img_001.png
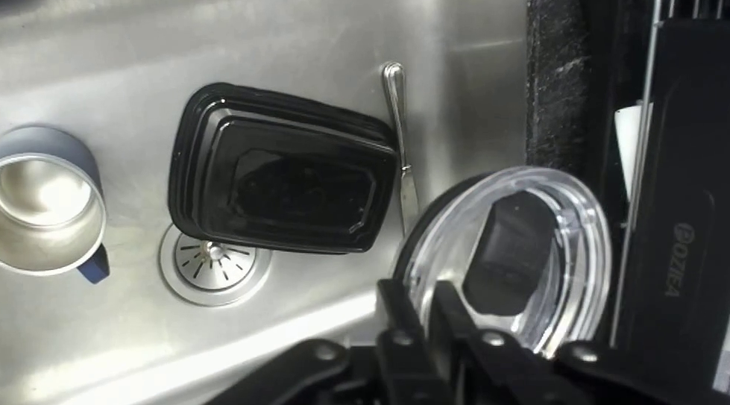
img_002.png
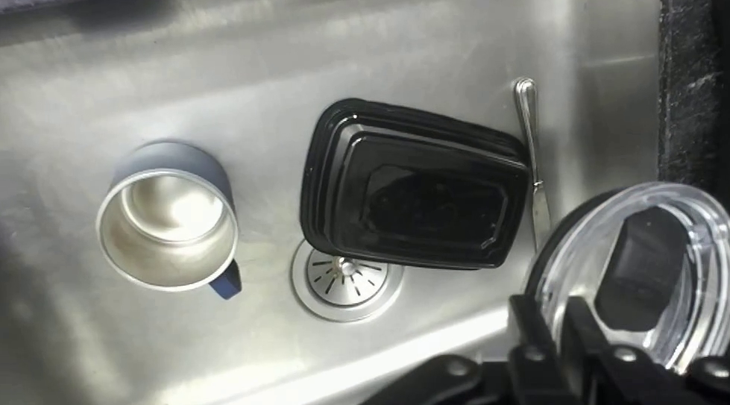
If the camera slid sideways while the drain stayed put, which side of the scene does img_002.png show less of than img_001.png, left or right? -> right
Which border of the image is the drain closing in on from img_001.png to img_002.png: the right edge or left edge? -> right edge
